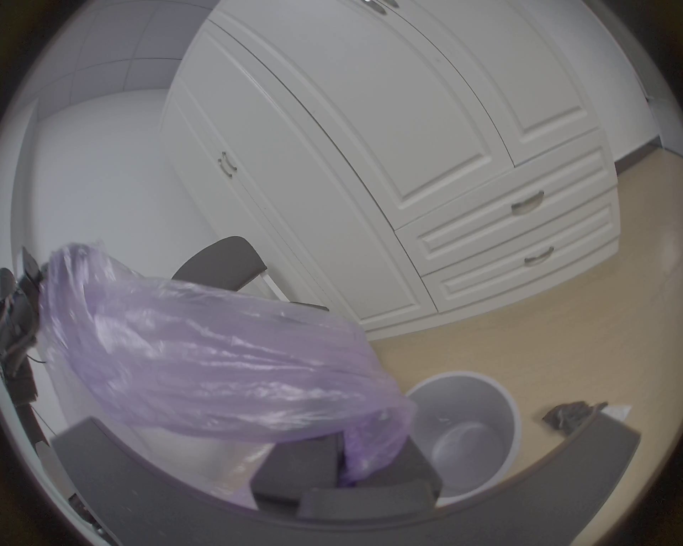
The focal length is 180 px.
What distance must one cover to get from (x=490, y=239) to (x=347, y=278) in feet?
1.685

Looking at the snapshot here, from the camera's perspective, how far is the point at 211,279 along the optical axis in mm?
590

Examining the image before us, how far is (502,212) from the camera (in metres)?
0.397

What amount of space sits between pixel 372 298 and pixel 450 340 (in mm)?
344

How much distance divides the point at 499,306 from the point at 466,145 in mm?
552

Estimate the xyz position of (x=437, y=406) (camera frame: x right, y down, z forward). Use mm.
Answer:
(205, 284, 315)

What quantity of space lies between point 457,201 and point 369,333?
674mm

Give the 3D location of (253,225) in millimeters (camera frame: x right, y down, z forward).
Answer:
(-391, -215, 762)

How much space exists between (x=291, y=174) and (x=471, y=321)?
0.850 meters

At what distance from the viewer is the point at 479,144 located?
34.1 cm

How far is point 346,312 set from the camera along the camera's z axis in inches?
33.03

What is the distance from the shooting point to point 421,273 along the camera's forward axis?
0.596 metres

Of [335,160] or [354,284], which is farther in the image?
[354,284]

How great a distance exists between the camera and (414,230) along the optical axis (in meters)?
0.530

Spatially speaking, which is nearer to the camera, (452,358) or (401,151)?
(401,151)

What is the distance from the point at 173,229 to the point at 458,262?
4.439 ft

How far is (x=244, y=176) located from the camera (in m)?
0.640

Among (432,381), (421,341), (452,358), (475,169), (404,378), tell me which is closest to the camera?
(432,381)

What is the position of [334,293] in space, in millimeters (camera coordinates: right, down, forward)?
(-28, 86, 800)

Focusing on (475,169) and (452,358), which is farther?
(452,358)

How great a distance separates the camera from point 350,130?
1.449ft

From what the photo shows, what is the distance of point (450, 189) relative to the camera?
43.2 cm

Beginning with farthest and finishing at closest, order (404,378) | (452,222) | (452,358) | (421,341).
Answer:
(421,341), (404,378), (452,358), (452,222)
